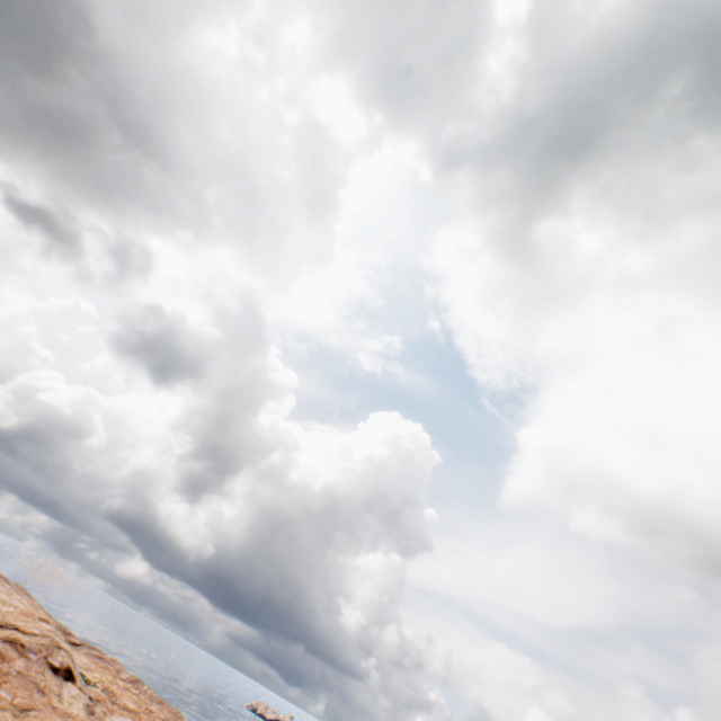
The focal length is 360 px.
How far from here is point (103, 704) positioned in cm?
3812

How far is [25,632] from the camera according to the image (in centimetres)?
2827

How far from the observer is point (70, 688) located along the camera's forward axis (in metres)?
28.1

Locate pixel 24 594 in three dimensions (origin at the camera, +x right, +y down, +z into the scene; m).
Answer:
(-42.73, 29.71, 45.81)

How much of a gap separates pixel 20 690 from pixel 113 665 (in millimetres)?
30527

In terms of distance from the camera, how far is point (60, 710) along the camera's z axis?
25406mm

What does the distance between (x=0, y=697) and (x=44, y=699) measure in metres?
3.68

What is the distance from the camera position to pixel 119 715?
38094 millimetres

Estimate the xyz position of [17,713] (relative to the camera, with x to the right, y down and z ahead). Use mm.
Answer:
(-21544, 22181, 22641)

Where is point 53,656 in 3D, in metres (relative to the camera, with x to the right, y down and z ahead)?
(-24.32, 23.43, 28.56)

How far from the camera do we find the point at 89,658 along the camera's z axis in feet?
149

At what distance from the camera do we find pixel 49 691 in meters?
26.0

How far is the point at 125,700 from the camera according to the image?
138 ft

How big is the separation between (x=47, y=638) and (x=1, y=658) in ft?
16.8

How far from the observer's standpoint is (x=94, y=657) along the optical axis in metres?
46.2

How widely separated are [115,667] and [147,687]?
16.6ft
